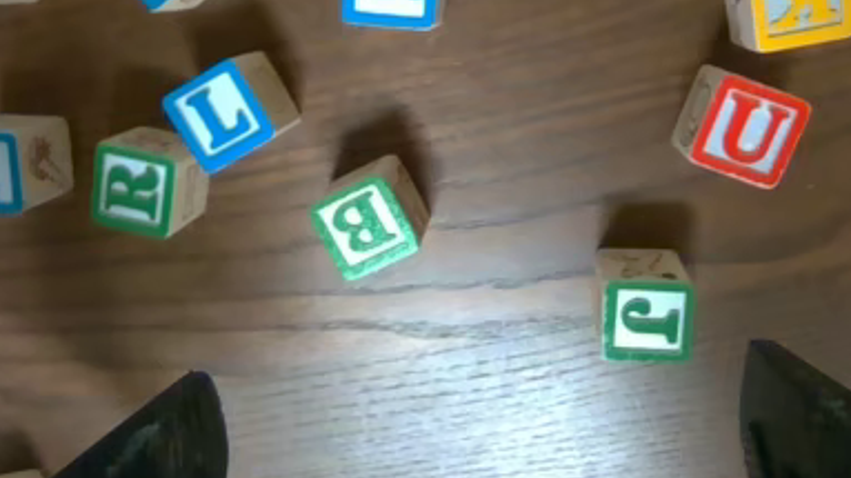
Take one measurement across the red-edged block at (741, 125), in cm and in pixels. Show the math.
True size ≈ 3.0 cm
Edges: (724, 172), (757, 82)
Size in the image = √((757 − 724)² + (172 − 82)²) = 96 px
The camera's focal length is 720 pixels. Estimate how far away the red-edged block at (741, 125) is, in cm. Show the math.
Distance from the camera = focal length × true size ÷ size in the image = 720 × 3.0 ÷ 96 = 22.5 cm
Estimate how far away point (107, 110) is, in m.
0.278
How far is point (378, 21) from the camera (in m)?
0.232
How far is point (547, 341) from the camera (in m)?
0.284
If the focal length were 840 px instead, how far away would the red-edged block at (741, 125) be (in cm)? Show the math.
Distance from the camera = focal length × true size ÷ size in the image = 840 × 3.0 ÷ 96 = 26.2 cm
